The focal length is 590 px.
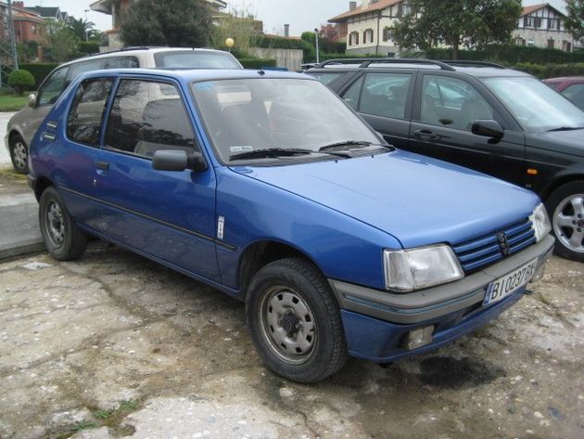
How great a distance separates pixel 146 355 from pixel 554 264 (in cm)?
371

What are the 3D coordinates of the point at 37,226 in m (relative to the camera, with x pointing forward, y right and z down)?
(6.10, -2.62, 0.08)

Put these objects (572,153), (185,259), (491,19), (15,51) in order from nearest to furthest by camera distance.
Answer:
(185,259)
(572,153)
(491,19)
(15,51)

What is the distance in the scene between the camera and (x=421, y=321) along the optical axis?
109 inches

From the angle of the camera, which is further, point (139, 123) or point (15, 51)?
point (15, 51)

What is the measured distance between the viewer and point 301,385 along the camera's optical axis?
10.8 feet

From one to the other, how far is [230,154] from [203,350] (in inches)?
48.6

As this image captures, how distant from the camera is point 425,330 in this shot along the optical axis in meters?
2.87

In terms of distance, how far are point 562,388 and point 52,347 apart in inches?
120

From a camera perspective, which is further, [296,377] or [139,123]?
[139,123]

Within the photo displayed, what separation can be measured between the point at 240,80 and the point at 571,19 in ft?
114

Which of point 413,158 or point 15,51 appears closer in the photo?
point 413,158

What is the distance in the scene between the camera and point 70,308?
171 inches

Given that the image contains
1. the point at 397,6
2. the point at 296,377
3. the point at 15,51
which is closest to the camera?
the point at 296,377

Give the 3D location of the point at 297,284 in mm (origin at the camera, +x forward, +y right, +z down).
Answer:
(3064, 26, 336)

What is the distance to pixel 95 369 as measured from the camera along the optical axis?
346cm

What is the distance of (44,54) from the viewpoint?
2406 inches

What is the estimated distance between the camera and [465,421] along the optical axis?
9.82 ft

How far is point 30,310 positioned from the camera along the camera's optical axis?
4.30m

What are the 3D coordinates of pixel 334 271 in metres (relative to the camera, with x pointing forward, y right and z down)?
(2.91, 0.21, 0.25)

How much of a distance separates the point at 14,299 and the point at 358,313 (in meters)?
2.96

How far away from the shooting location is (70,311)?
14.0 ft

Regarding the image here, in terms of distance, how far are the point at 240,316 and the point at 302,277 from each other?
4.26 ft
